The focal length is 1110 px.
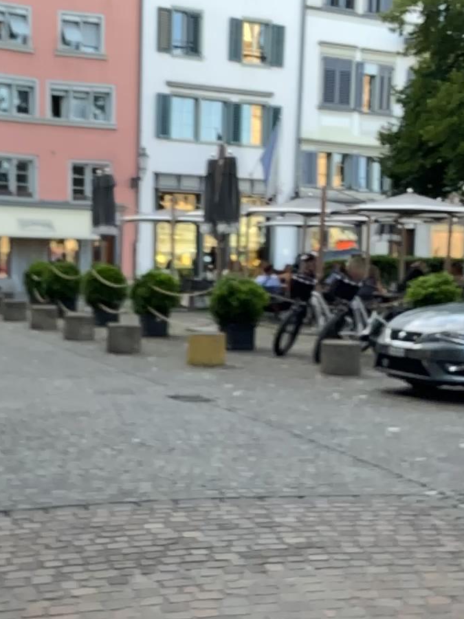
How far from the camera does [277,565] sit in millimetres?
4582

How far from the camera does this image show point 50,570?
4.49 metres

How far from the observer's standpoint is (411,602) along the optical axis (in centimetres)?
409

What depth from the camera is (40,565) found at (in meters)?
4.56
